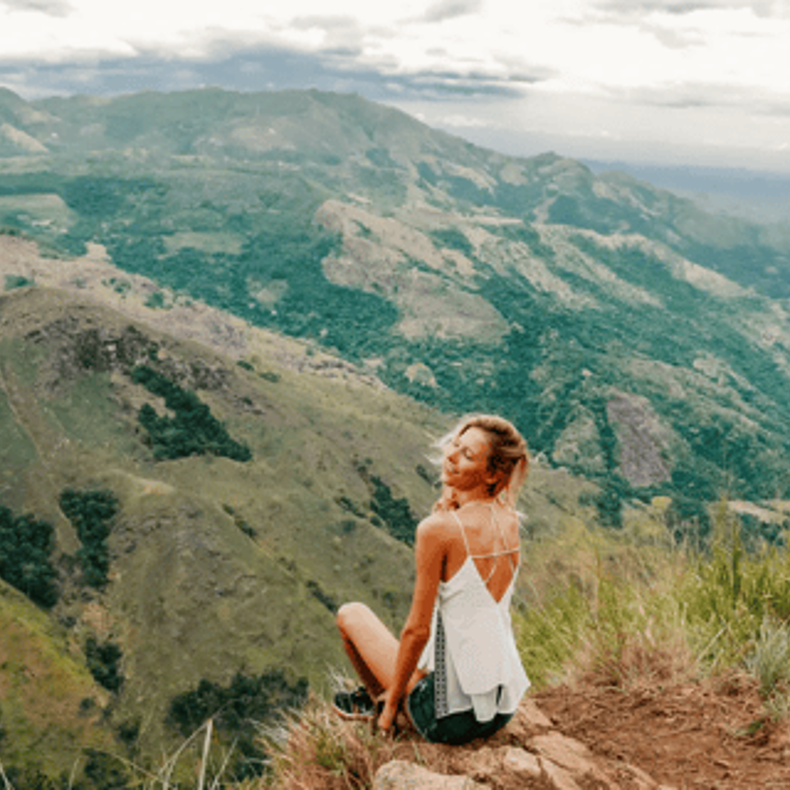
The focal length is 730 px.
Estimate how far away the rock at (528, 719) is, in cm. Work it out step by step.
Opposite edges: (502, 733), (535, 702)
True size ≈ 31.9 cm
Apparent size = sqrt((535 - 502)^2 + (733 - 702)^2) = 45 px
Distance = focal length * true size / apparent size = 730 * 31.9 / 45 = 517.5 cm
